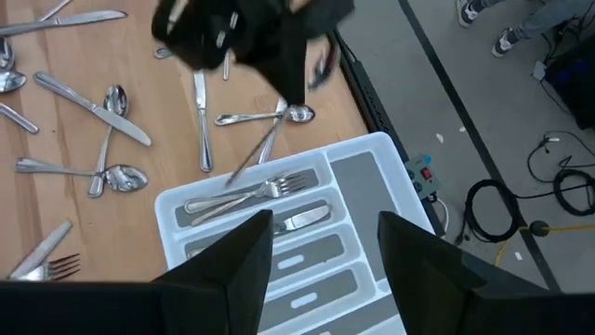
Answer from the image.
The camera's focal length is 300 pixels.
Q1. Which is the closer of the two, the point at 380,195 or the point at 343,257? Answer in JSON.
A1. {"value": "point at 343,257"}

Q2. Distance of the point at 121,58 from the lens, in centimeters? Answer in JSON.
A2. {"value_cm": 51.2}

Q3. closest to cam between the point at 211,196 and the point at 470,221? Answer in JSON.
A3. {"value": "point at 211,196"}

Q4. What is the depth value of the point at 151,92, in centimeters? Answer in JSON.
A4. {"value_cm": 50.4}

